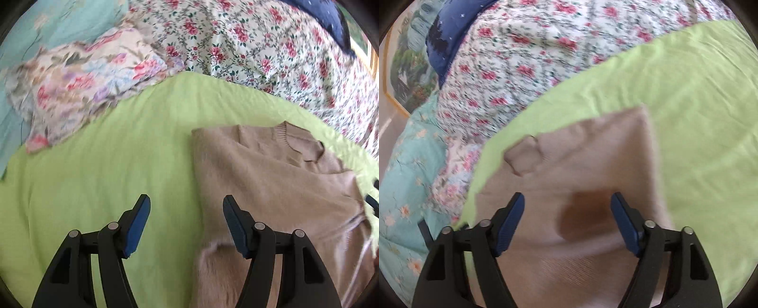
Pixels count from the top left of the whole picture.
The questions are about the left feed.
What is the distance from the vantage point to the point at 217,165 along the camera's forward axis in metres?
0.19

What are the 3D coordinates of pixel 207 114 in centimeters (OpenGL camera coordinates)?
(4.1, 9.2, -28.6)

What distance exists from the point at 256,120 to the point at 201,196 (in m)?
0.23

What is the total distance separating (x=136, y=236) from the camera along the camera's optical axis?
78 millimetres

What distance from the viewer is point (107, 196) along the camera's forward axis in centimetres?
17.3

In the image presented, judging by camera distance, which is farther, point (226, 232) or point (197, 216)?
point (197, 216)

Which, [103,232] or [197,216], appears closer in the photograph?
[103,232]

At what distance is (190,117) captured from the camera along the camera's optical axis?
0.900ft

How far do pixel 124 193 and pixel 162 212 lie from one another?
0.187 feet

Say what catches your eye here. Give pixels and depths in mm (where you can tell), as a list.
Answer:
- floral pillow (78,78): 203 mm
- navy cloth (326,18)
- rose-print quilt (237,42): 286 mm
- bare green sheet (94,165): 199 mm
- sweater (267,179)

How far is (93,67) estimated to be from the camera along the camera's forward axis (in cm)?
22.0

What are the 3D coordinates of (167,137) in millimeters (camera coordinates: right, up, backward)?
(-33, 36, -242)

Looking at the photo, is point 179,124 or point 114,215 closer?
point 114,215

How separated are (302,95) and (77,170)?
628 millimetres

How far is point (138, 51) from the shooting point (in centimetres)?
28.3

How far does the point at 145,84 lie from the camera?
0.33 meters

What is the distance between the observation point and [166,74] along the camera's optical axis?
1.176 ft

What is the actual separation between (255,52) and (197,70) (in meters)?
0.20
